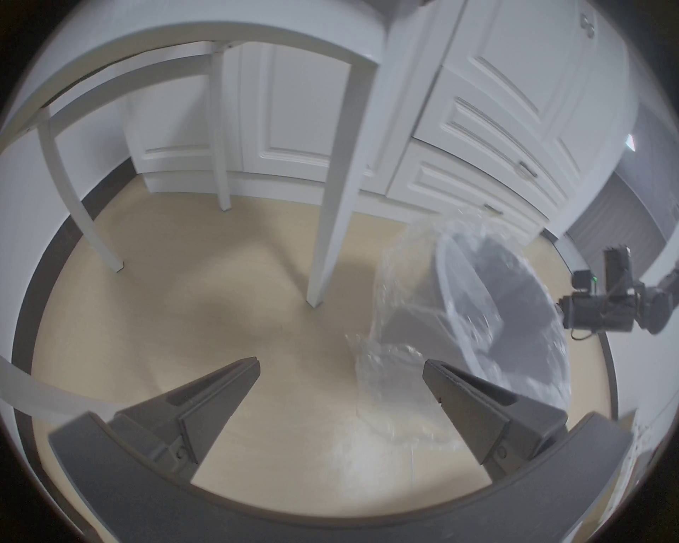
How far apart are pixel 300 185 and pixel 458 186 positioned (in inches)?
18.47

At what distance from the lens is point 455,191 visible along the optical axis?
1.567 ft

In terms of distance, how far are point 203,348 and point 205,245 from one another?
0.790 ft

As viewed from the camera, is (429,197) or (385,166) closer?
(385,166)

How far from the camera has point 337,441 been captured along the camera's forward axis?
22.3 centimetres

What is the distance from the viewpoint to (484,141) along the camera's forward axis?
0.329m

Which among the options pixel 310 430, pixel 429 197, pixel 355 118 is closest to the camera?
pixel 355 118

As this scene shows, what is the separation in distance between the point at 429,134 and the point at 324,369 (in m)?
0.550

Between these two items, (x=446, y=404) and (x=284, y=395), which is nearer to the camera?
(x=446, y=404)

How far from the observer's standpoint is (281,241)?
42.9 centimetres

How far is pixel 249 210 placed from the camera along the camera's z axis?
0.467 m

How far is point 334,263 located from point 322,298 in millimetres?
109

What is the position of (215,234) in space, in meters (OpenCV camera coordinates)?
(-0.303, -0.092, 0.393)

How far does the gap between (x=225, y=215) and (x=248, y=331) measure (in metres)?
0.329

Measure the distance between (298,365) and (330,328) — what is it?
88mm

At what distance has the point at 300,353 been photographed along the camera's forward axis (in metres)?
0.294

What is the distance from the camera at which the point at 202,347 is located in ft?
0.831

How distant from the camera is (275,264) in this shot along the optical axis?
0.388 m

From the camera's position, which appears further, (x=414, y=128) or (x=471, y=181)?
(x=471, y=181)

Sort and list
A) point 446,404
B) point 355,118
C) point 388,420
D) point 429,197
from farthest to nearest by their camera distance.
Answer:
point 429,197
point 388,420
point 355,118
point 446,404

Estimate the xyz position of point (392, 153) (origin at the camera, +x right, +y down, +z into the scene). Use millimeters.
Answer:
(133, -296, 401)

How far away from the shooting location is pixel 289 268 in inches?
15.37

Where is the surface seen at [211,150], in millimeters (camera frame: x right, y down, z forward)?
(-286, -274, 310)
